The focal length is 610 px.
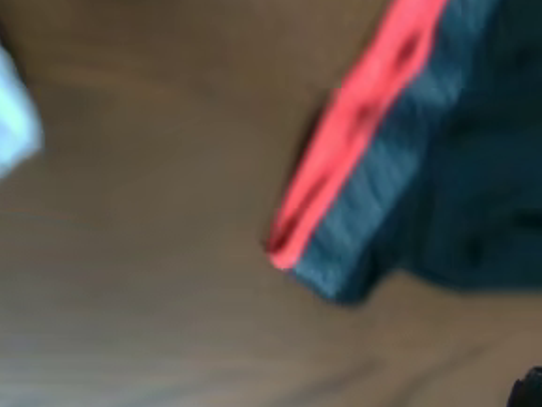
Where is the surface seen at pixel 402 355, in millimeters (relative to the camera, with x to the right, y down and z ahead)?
(89, 104, 430)

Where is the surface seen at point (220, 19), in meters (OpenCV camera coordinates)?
(-0.035, -0.126, 0.413)

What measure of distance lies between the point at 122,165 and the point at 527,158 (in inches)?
11.96

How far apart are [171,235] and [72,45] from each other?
0.137m

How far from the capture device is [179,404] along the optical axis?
1.233 feet

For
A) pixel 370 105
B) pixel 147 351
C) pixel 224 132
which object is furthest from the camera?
pixel 370 105

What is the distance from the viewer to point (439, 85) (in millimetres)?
456

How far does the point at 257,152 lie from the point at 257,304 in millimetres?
101

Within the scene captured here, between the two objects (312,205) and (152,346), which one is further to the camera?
(312,205)

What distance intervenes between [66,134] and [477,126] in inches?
11.68

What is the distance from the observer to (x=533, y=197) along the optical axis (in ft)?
1.559

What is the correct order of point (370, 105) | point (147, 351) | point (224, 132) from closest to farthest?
point (147, 351)
point (224, 132)
point (370, 105)

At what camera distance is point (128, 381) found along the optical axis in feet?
1.205

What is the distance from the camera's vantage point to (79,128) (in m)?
0.374

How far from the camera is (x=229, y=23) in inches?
16.33

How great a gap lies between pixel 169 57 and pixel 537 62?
28.9 cm

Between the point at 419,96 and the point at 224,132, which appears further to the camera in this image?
the point at 419,96

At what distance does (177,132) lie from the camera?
0.394 metres

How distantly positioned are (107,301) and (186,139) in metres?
0.114

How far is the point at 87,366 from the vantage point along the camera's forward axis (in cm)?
36.0

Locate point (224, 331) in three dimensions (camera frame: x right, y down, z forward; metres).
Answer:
(-0.031, 0.081, 0.390)

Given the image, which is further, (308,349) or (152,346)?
(308,349)

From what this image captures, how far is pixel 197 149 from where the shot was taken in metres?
0.398
